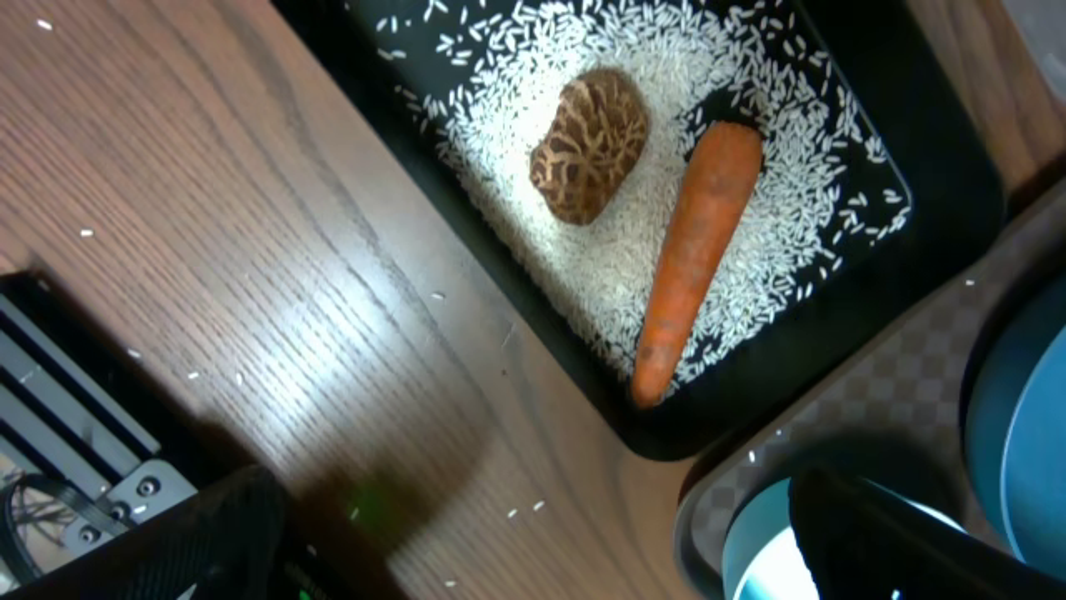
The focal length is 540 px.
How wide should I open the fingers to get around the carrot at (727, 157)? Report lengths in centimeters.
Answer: Around 2.4 centimeters across.
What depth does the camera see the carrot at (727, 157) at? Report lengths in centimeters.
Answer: Depth: 21.7 centimeters.
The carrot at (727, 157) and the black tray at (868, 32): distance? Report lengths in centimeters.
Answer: Roughly 7.5 centimeters in a straight line.
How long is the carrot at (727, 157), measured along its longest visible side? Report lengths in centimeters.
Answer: around 12.9 centimeters
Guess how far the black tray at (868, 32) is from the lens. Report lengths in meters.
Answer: Looks like 0.214 meters.
